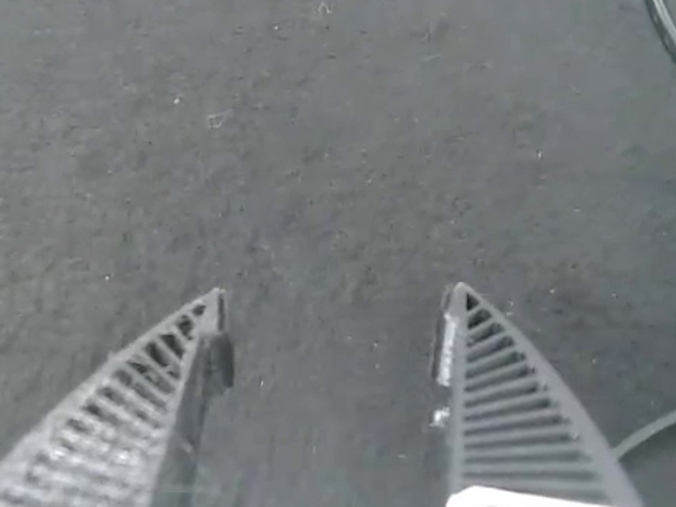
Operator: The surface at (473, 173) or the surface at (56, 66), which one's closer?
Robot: the surface at (473, 173)
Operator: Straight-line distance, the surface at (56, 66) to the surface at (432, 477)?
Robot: ~7.7 in
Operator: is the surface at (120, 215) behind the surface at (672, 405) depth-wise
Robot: yes
